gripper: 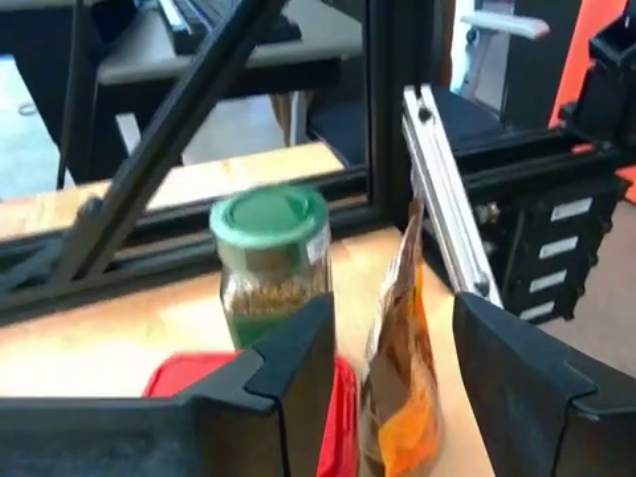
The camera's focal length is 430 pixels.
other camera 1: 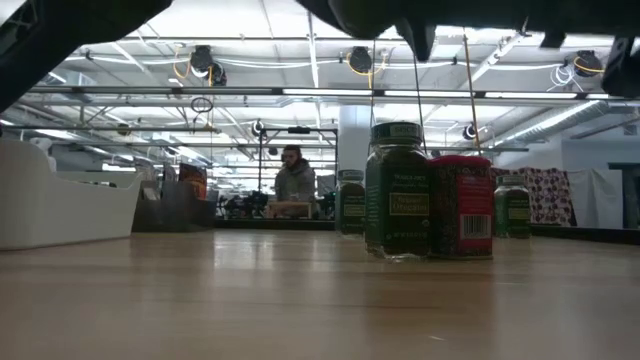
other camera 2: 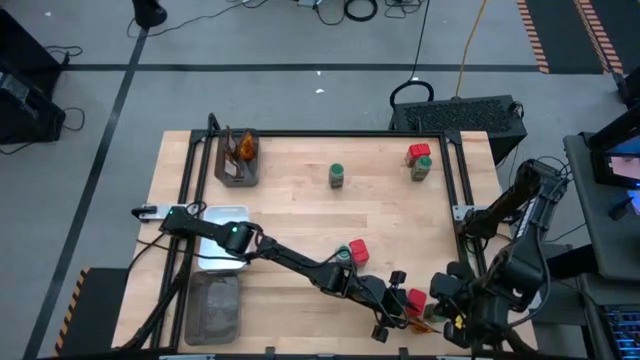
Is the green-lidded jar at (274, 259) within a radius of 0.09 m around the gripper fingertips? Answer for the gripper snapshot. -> yes
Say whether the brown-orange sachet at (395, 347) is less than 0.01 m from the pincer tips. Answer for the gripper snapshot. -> no
